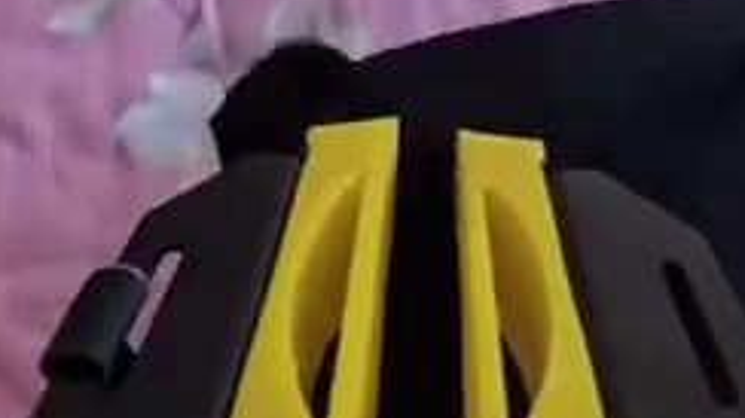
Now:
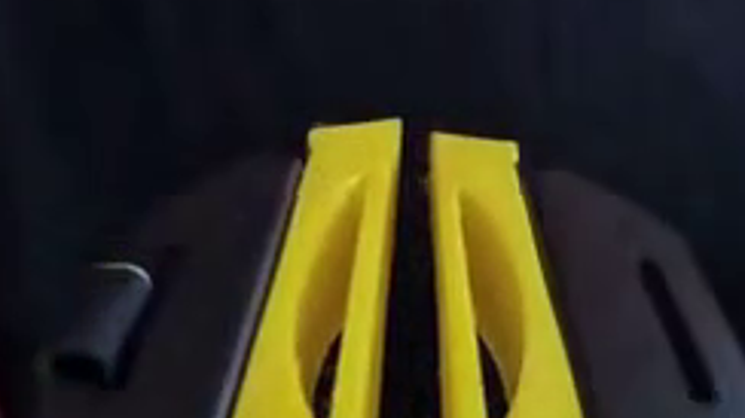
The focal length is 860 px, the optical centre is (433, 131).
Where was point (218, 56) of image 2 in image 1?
out of view
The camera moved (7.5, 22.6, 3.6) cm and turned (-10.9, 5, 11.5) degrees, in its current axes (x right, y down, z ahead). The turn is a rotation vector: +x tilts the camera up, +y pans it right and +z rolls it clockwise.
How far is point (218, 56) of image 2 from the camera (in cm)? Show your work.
Match in image 1: out of view, so can't triangulate
Depth by eye ≈ 29.6 cm
